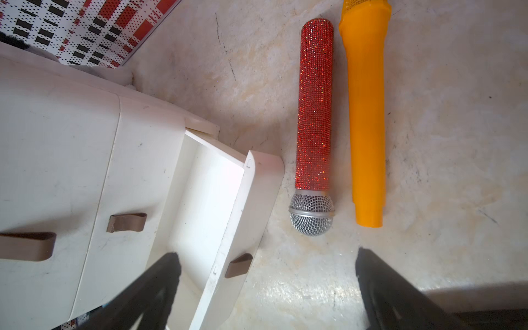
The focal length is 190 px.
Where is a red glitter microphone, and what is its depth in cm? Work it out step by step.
Location: (312, 205)
Opposite edges: (311, 19), (311, 235)
Size in pixels = 235 − 19 = 216 px
True size ≈ 23.1 cm
Depth = focal length × true size / size in pixels = 190 × 23.1 / 216 = 20.3 cm
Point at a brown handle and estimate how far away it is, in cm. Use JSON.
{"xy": [131, 221], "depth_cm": 21.4}
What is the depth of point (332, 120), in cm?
23.5
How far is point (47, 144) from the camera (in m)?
0.145
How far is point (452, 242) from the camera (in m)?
0.173
